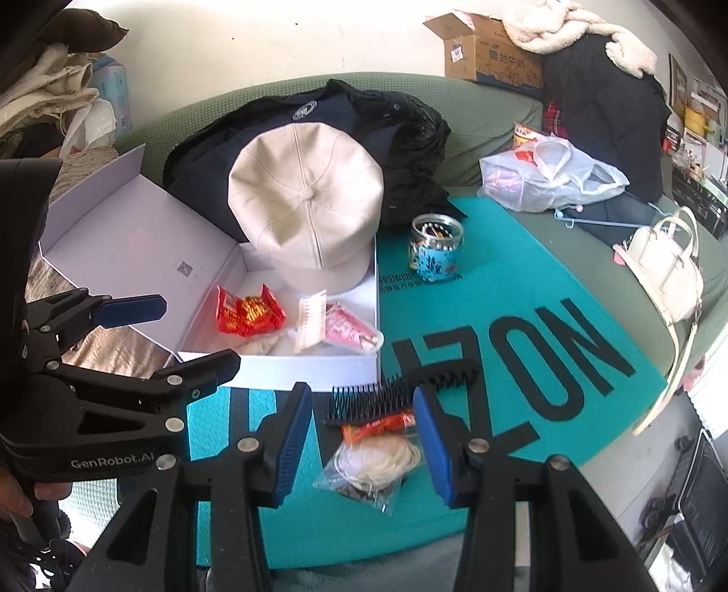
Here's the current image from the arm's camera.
- Camera-to-small jar located at column 435, row 249 range? Roughly is fine. Spell it out.
- Thirty-nine centimetres
- Camera-to-plastic bag located at column 549, row 178 range? Roughly is fine. Spell it out.
- Fifty-seven centimetres
- Camera-to-pink packet located at column 350, row 328 range? Roughly is fine. Spell it out.
- Thirty centimetres
- Camera-to-beige cap located at column 308, row 207 range? Roughly is fine. Spell it out.
- Thirty-eight centimetres
- Camera-to-small orange packet located at column 376, row 426 range? Roughly is fine. Spell it out.
- Twenty-four centimetres
- Camera-to-black comb located at column 401, row 392 range? Roughly is fine. Spell it out.
- Twenty-seven centimetres
